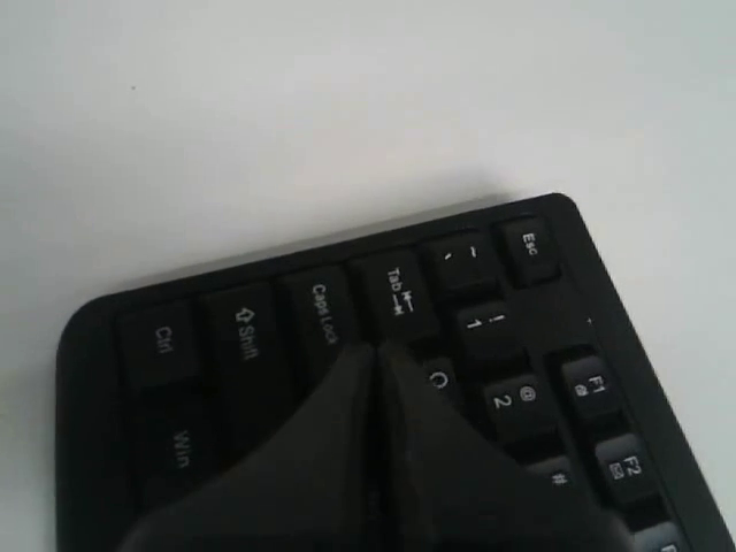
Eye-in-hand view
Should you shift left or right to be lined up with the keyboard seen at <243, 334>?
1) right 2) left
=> 2
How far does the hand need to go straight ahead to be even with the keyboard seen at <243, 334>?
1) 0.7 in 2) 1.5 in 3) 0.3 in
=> 1
